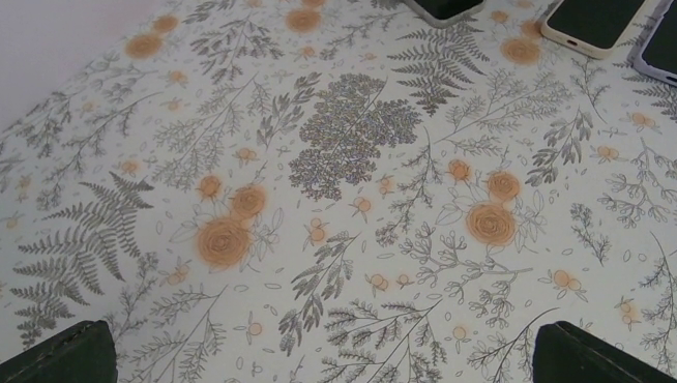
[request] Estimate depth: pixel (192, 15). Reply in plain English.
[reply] I'd estimate 51.1 centimeters.
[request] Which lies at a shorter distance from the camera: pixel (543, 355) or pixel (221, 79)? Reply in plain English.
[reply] Pixel (543, 355) is closer to the camera.
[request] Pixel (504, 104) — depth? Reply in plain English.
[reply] Looks like 44.2 centimeters.
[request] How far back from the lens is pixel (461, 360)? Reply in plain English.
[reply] I'd estimate 32.0 centimeters.
